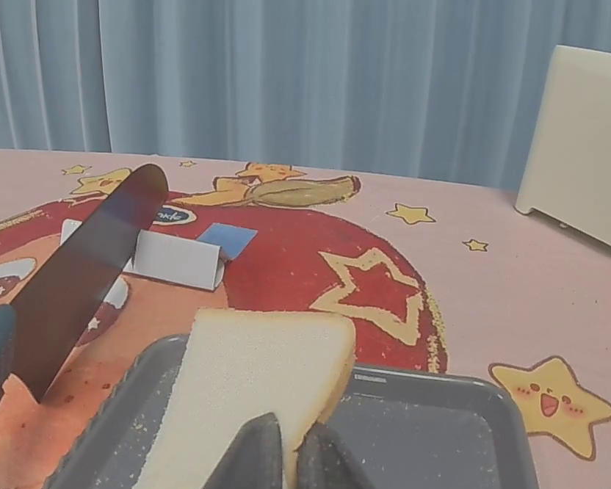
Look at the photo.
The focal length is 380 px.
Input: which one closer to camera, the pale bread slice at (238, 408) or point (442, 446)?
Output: the pale bread slice at (238, 408)
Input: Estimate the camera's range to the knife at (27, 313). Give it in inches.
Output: 4.6 in
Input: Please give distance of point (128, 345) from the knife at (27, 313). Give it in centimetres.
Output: 6.4 cm
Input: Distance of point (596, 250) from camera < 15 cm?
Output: no
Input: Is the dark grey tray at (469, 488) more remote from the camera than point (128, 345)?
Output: no
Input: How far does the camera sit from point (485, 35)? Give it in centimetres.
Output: 73.6 cm
